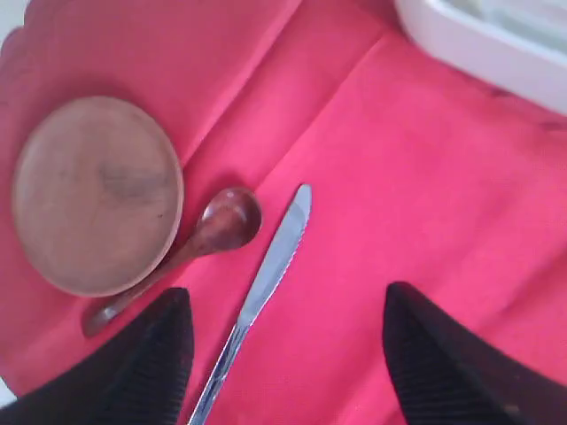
To be level with the brown wooden spoon, the gripper must still advance 171mm.
To reach the brown wooden spoon, the hand has to go left.
